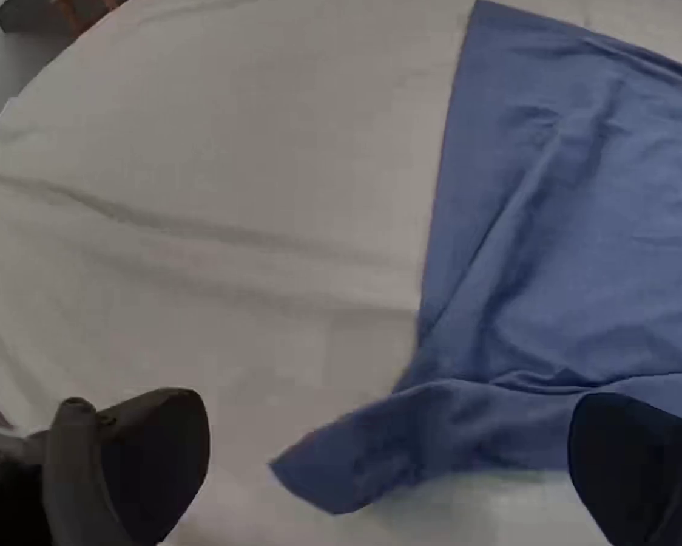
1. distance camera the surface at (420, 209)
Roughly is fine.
Roughly 185 millimeters.
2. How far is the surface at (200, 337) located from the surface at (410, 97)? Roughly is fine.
Roughly 213 millimeters.
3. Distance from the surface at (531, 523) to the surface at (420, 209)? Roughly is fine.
Roughly 169 millimeters.
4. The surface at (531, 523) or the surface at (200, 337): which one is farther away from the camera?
The surface at (200, 337).
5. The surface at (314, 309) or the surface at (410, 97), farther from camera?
The surface at (410, 97).
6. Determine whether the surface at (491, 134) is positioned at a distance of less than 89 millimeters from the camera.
No.
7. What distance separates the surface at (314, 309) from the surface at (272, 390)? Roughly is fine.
Roughly 45 millimeters.
